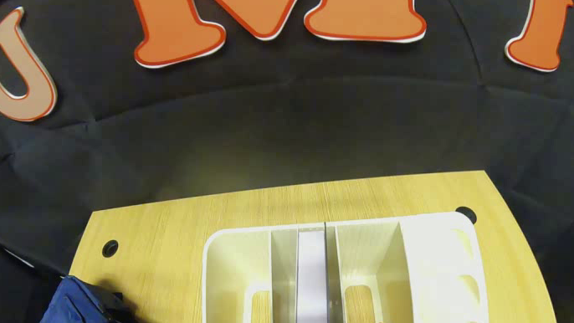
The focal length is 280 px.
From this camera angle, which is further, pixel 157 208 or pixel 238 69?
pixel 157 208

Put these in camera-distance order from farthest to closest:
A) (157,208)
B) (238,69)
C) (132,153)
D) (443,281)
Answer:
(157,208), (132,153), (238,69), (443,281)

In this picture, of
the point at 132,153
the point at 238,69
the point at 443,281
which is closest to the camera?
the point at 443,281

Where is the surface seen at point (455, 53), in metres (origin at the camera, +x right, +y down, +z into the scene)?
(0.233, -0.193, 0.304)

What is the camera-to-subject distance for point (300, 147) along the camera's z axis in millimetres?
499

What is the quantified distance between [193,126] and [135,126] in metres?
0.106

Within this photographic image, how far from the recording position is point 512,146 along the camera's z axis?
18.37 inches

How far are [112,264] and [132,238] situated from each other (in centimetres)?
9.1

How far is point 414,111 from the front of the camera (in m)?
0.416

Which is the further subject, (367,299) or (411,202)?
(411,202)

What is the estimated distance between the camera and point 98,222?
0.615 meters

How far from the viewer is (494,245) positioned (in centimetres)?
43.2

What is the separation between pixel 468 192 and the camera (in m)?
0.551

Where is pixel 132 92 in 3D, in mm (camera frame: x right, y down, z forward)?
(-231, -133, 354)

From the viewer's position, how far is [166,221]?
0.585 metres

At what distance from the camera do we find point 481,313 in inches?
8.36

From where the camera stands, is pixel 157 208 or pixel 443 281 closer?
pixel 443 281

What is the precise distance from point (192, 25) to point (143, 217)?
1.759 feet

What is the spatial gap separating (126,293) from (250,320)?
295mm

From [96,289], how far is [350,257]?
0.483m

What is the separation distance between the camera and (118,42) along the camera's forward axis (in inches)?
10.84

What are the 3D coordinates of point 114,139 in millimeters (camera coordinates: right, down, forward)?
(-323, -66, 436)

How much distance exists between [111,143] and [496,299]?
0.828m
